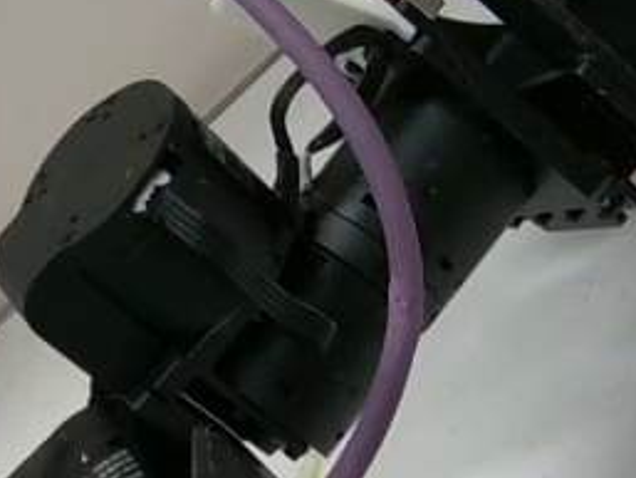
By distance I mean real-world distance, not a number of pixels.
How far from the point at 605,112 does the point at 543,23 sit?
0.030m

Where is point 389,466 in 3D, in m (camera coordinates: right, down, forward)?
(0.036, 0.117, 0.506)

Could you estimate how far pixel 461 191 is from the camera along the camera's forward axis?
290mm

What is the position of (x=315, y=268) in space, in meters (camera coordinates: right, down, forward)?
(-0.001, 0.009, 0.275)

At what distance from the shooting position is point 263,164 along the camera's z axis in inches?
27.24

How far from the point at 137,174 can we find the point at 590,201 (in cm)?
13.3

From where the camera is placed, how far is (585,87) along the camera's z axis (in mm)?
277

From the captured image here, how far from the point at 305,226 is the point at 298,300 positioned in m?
0.025

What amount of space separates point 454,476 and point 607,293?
11.1 cm

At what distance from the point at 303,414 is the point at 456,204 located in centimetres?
7.4

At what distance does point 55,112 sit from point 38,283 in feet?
1.868

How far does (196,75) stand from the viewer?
76.0 centimetres

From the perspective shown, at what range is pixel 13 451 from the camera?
85.9 cm

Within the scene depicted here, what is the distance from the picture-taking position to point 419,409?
50.4cm

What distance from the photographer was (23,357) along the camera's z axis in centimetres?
91.1

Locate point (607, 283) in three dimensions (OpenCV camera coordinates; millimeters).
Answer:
(124, 21, 449)

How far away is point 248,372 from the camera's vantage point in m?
0.269

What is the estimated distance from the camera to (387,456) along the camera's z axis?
0.509 metres
